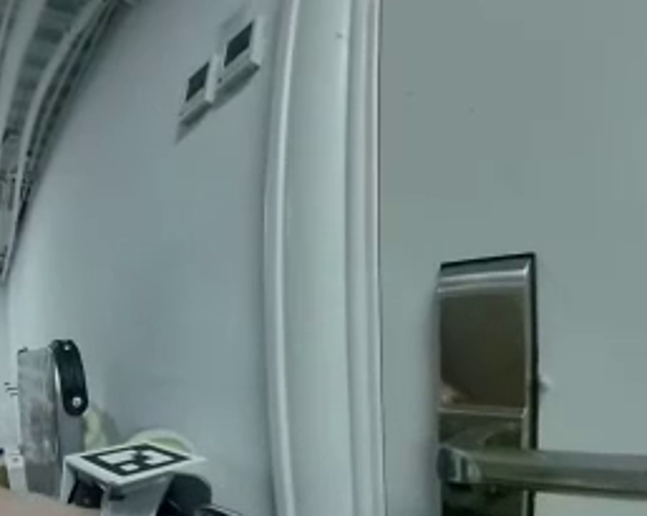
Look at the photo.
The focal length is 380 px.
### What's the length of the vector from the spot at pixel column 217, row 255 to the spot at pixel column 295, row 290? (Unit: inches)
Approx. 7.4 inches.

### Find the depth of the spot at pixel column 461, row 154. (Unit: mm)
Approx. 279 millimetres.

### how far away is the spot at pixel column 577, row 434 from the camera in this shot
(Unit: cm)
Approx. 18.0 centimetres.

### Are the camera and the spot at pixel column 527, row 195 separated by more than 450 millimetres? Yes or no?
No.

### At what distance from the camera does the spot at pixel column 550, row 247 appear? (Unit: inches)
Approx. 8.6 inches.

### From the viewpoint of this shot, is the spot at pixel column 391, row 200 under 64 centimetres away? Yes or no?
Yes.

